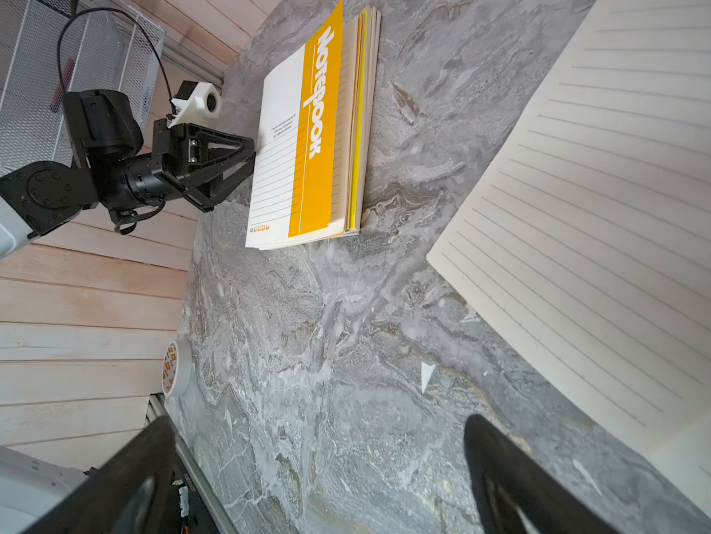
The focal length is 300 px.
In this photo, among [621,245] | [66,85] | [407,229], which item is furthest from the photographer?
[66,85]

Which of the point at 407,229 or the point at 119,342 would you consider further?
the point at 119,342

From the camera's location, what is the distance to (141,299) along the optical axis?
23.23 inches

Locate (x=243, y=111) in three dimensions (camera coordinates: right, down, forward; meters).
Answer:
(-0.212, -0.271, 0.532)

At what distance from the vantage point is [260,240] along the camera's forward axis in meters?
0.328

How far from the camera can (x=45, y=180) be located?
0.261 m

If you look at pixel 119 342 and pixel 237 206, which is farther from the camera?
pixel 119 342

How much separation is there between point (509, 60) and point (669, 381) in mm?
187

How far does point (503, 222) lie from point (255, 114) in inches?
17.69

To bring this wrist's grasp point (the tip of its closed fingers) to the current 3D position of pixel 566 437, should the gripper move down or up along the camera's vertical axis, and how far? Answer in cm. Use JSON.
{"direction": "down", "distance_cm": 2.7}

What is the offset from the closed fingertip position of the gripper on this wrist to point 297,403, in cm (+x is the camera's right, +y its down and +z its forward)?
(-5.0, 7.9, 20.2)

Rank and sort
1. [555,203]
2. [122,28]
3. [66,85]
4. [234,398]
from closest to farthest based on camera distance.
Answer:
1. [555,203]
2. [234,398]
3. [66,85]
4. [122,28]

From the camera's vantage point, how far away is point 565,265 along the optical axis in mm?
171

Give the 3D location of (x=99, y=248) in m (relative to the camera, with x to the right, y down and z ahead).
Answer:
(-0.507, -0.033, 0.533)

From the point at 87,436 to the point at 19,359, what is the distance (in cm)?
19.5

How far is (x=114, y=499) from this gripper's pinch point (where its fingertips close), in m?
0.055

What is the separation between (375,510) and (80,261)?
639 mm

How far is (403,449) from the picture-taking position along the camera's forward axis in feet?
0.702

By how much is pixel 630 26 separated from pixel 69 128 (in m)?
0.446

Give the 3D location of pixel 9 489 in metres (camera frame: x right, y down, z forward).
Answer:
(-0.338, 0.203, 0.254)

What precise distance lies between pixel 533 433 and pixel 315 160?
0.239m

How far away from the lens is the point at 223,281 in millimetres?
469

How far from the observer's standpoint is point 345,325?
27.0cm

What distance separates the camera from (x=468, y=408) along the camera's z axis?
0.191 m

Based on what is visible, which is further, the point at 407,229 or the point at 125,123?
the point at 125,123

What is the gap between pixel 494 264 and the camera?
7.57 inches

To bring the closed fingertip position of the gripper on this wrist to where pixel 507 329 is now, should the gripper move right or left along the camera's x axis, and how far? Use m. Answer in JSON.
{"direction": "right", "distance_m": 0.096}
